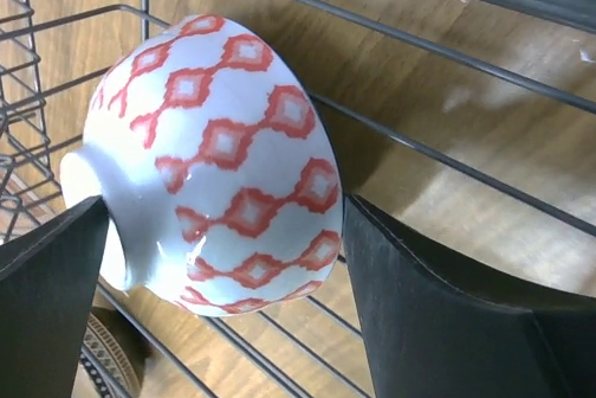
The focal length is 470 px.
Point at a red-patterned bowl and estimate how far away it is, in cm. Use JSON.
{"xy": [206, 154], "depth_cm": 12.5}
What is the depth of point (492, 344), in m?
0.059
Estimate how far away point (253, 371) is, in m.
0.300
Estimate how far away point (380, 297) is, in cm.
10.7
